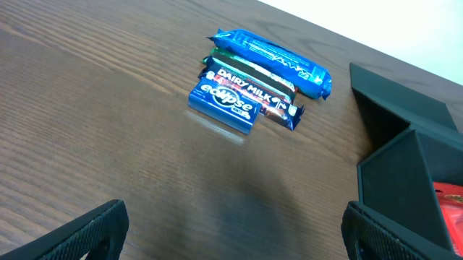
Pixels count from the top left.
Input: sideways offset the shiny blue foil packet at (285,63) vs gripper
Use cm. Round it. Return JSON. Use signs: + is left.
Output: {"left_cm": -7}
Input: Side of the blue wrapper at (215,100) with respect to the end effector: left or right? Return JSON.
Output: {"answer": "left"}
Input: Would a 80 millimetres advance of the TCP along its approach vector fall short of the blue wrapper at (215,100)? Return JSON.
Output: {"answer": true}
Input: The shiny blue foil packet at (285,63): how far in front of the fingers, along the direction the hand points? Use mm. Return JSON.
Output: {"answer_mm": 253}
